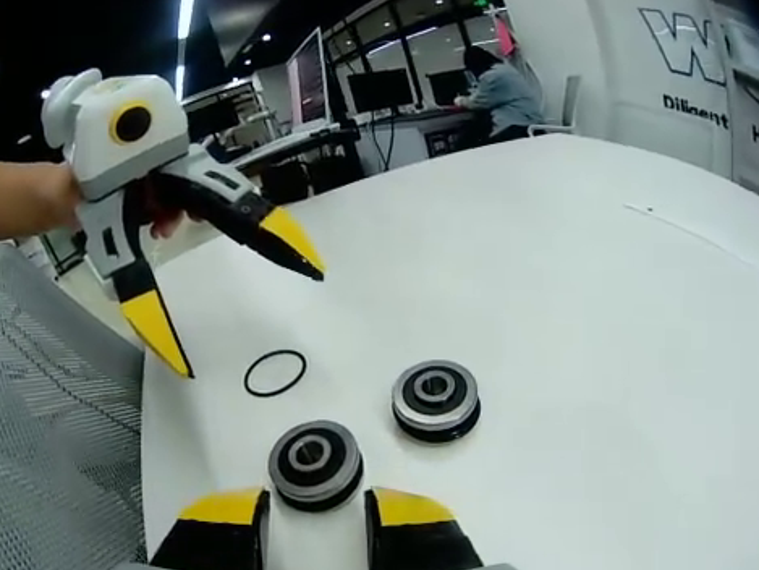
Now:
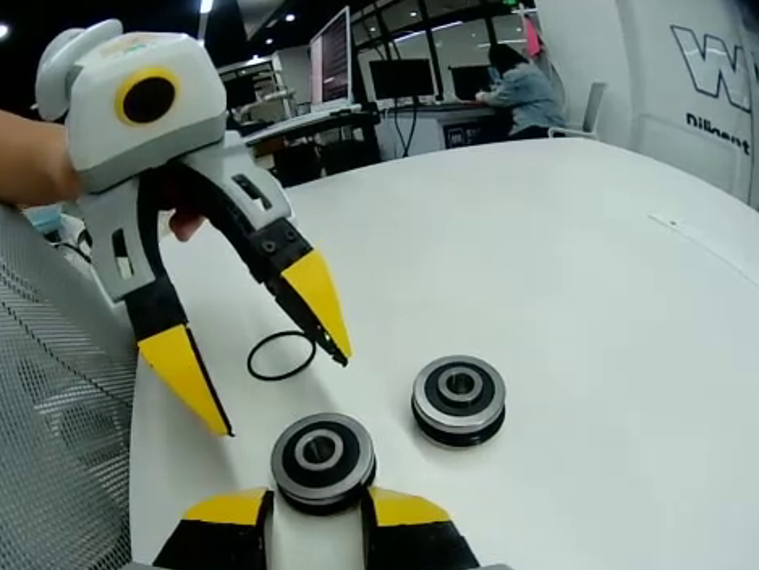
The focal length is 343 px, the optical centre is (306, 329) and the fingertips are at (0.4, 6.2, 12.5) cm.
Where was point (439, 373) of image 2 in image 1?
[415, 378]
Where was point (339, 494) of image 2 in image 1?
[329, 491]
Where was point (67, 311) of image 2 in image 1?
[72, 344]
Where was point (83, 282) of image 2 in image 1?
[86, 317]
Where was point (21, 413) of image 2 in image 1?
[38, 440]
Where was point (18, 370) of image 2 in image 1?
[32, 400]
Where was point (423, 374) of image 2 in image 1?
[400, 380]
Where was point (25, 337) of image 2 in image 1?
[35, 370]
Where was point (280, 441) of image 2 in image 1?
[276, 447]
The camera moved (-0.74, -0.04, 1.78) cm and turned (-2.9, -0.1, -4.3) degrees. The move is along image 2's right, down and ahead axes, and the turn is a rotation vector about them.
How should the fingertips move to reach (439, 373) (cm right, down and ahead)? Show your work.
In image 1: (415, 378)
Lens distortion: too large to triangulate
Estimated depth ≈ 14.4 cm
Right of the camera ≈ 5.9 cm
Down from the camera ≈ 2.0 cm
Offset = (right, down, depth) − fingertips = (5.9, 2.0, 14.4) − (0.4, 6.2, 12.5) = (5.5, -4.2, 1.9) cm
Between the fingers? no
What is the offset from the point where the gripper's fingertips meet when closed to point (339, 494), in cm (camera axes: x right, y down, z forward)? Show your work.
In image 1: (329, 491)
Lens distortion: small
With the camera's turn undone = (329, 491) rotated by (2.9, 0.1, 4.3) degrees = (318, 472)
Parallax in y = 472 − 494 = -22 px
Pixels from centre = 472 − 329 = 143 px
Depth = (focal length × move down − pixels from centre × move ahead) ÷ parallax = (343 × (-0.04) − 143 × 1.78) ÷ (-22) = (-13.72 − 254.54) ÷ (-22) = -268.26 ÷ (-22) = 12.2 cm
Right of the camera ≈ 1.3 cm
Down from the camera ≈ 6.4 cm
Offset = (right, down, depth) − fingertips = (1.3, 6.4, 12.2) − (0.4, 6.2, 12.5) = (0.9, 0.2, -0.3) cm
Between the fingers? yes
